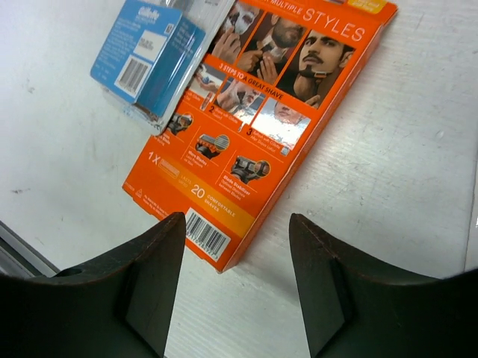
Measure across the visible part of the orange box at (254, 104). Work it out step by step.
Physical size ≈ 9.4 cm
Endpoints: (198, 68), (314, 142)
Apparent size = √((314 - 198)² + (142 - 68)²) = 138 px
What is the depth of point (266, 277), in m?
0.196
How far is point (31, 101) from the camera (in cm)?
30.3
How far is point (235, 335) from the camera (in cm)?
20.0
